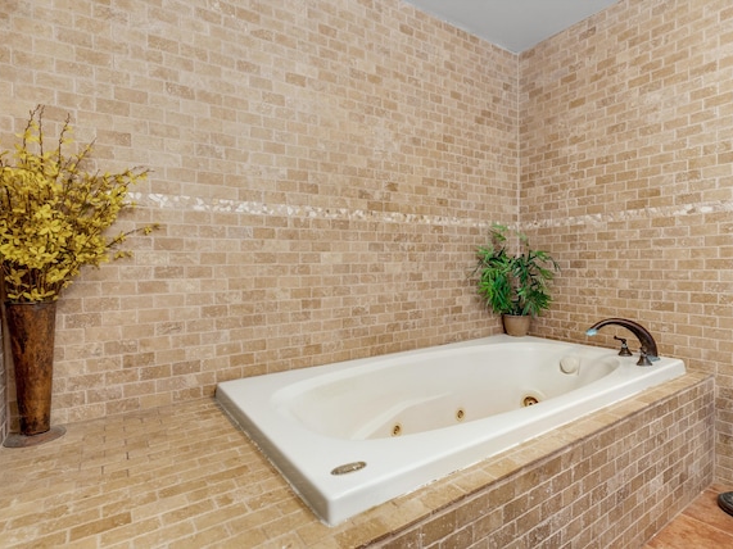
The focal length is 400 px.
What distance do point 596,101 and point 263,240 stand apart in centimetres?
257

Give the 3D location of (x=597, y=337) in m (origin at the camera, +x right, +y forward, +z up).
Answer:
(1.70, 2.95, -0.47)

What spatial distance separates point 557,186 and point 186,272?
278cm

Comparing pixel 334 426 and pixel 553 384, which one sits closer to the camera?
pixel 334 426

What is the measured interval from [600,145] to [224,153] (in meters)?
2.58

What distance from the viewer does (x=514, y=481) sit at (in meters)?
1.23

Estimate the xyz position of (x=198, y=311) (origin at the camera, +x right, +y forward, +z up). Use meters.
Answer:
(-0.86, 2.04, -0.19)

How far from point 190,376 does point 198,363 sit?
0.23 feet

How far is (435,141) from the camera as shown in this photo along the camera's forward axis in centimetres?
293

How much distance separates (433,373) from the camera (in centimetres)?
259

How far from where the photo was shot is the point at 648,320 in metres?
2.66

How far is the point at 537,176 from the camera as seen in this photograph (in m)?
3.33

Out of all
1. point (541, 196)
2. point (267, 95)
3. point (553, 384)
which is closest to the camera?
point (267, 95)

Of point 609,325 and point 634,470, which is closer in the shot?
point 634,470

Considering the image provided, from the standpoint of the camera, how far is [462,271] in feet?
10.3

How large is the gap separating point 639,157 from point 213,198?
271 cm

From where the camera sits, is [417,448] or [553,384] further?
[553,384]

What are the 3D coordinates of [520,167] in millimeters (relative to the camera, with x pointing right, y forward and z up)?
(1328, 3452, 924)

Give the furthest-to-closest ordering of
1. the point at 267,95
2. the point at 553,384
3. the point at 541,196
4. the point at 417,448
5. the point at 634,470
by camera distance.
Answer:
the point at 541,196 → the point at 553,384 → the point at 267,95 → the point at 634,470 → the point at 417,448

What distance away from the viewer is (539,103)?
3.29m

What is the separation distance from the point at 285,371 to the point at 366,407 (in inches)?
19.8

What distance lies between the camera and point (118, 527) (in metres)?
1.05

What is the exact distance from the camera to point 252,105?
217 cm
